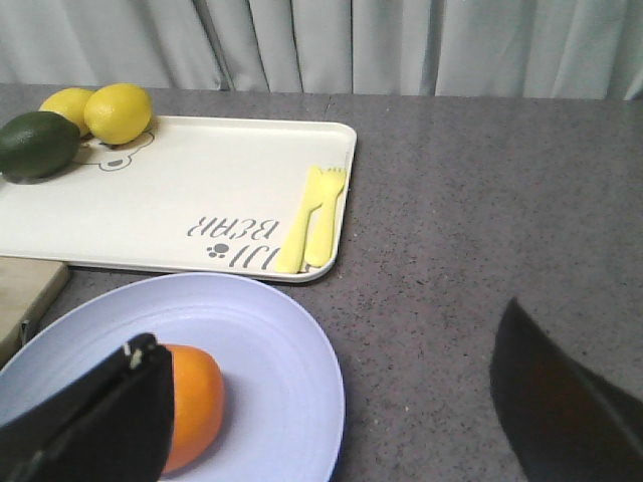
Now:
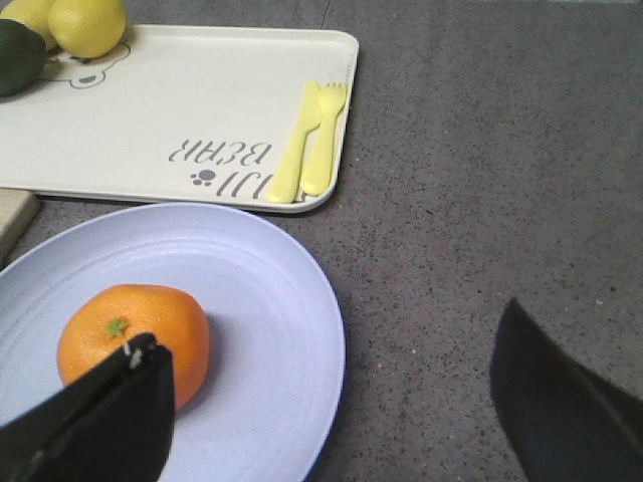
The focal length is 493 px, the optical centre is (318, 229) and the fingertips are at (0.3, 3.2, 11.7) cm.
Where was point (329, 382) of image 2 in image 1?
[330, 434]
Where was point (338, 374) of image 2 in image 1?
[338, 426]
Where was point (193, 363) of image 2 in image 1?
[209, 415]
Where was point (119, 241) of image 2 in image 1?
[142, 307]
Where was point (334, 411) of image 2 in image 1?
[334, 460]
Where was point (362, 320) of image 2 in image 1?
[360, 380]
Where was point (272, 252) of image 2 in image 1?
[279, 317]
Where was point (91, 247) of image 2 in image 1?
[117, 313]
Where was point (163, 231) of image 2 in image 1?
[181, 298]
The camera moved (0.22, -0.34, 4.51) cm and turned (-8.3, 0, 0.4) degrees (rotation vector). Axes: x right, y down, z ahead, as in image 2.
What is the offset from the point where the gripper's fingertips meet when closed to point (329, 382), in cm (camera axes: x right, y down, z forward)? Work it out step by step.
In image 1: (330, 434)
Lens distortion: small
Without the rotation = (330, 434) rotated by (8.3, 0, -0.4) degrees = (331, 354)
Parallax in y = 354 - 382 = -28 px
Pixels from centre = 354 - 229 = 125 px
Depth = (focal length * move down - pixels from centre * move ahead) / parallax = (493 * (-0.34) - 125 * 4.51) / (-28) = (-167.62 - 563.75) / (-28) = -731.37 / (-28) = 26.1 cm
Right of the camera = (x - centre x) * depth / focal length = (329 - 318) * 26.1 / 493 = 0.6 cm
Down from the camera = (y - centre y) * depth / focal length = (382 - 229) * 26.1 / 493 = 8.1 cm
From the fingertips = (right, down, depth) - fingertips = (0.6, 8.1, 26.1) - (0.3, 3.2, 11.7) = (0.3, 4.9, 14.4) cm
Between the fingers? no
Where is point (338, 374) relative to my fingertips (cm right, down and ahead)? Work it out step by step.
In image 1: (338, 426)
Lens distortion: small
Without the rotation = (338, 426) rotated by (8.3, 0, -0.4) degrees = (338, 347)
Parallax in y = 347 - 374 = -27 px
Pixels from centre = 347 - 229 = 118 px
Depth = (focal length * move down - pixels from centre * move ahead) / parallax = (493 * (-0.34) - 118 * 4.51) / (-27) = (-167.62 - 532.18) / (-27) = -699.8 / (-27) = 25.9 cm
Right of the camera = (x - centre x) * depth / focal length = (338 - 318) * 25.9 / 493 = 1.1 cm
Down from the camera = (y - centre y) * depth / focal length = (374 - 229) * 25.9 / 493 = 7.6 cm
From the fingertips = (right, down, depth) - fingertips = (1.1, 7.6, 25.9) - (0.3, 3.2, 11.7) = (0.8, 4.4, 14.2) cm
Between the fingers? no
